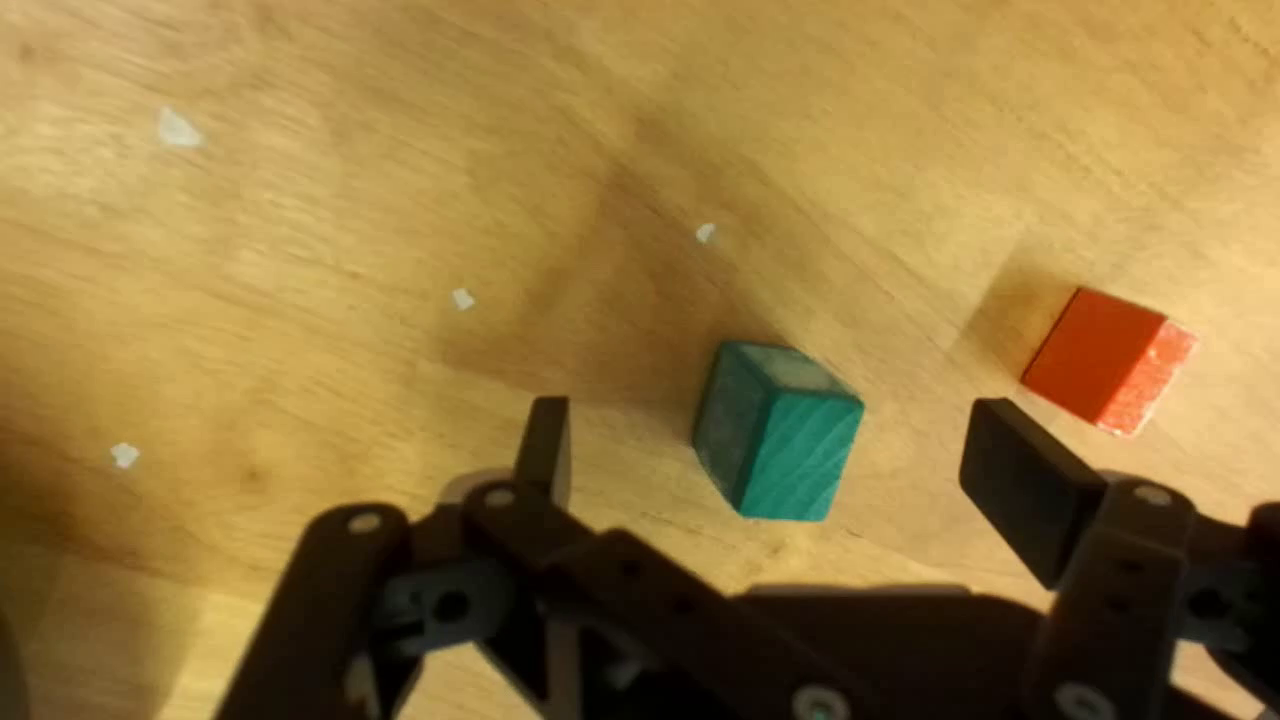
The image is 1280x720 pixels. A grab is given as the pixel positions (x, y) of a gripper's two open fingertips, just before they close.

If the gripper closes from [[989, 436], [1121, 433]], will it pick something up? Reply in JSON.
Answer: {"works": false, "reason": "slips"}

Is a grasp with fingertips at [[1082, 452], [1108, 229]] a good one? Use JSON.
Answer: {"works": true}

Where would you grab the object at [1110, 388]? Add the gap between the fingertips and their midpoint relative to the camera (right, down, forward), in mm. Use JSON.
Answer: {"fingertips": [[1064, 254], [1103, 437]], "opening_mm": 68, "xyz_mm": [130, -4, 215]}

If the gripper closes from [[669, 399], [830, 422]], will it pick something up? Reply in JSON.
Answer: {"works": true}

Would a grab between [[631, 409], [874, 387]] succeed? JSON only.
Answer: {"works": true}

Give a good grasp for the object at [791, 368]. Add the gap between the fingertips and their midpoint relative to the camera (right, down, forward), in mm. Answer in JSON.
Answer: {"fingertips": [[743, 537], [761, 265]], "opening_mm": 78, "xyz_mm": [28, 12, 190]}

